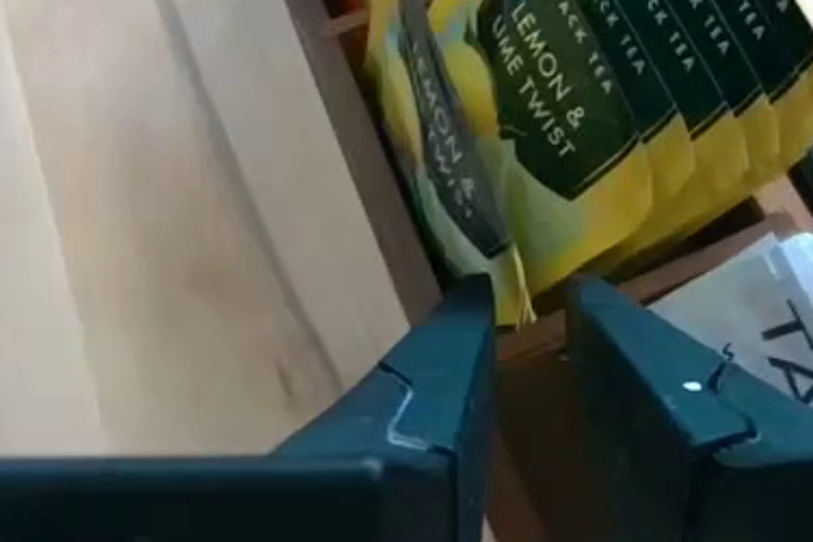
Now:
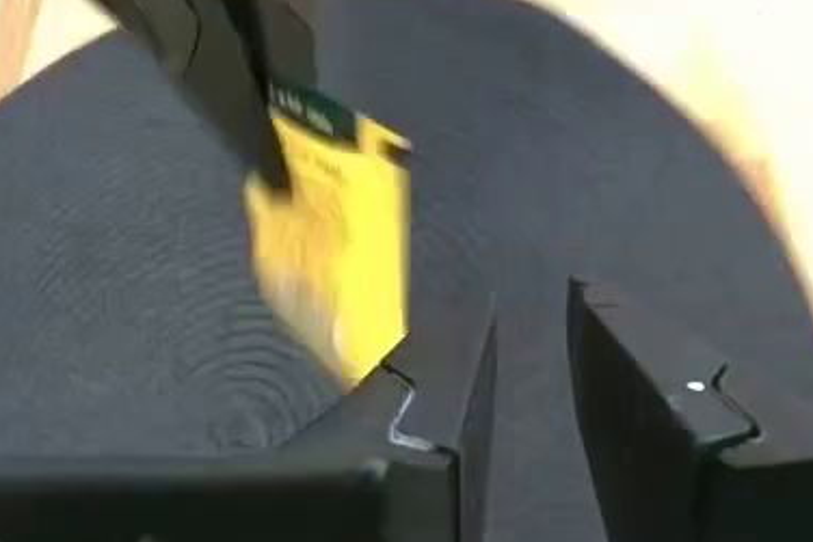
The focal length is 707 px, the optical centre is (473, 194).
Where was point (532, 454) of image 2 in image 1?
out of view
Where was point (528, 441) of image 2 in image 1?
out of view
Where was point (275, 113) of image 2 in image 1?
out of view
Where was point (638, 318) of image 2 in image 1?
on the gripper
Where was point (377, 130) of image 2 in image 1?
out of view
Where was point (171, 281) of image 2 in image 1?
out of view
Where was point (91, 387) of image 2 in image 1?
out of view
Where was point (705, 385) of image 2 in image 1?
on the gripper
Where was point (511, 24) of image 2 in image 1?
out of view
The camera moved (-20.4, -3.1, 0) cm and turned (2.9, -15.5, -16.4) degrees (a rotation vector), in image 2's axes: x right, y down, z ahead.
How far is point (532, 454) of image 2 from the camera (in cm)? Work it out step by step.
Same point in image 1: out of view, so can't triangulate
Depth ≈ 21.0 cm
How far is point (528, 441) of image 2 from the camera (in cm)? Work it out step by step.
Same point in image 1: out of view, so can't triangulate
Depth ≈ 21.2 cm
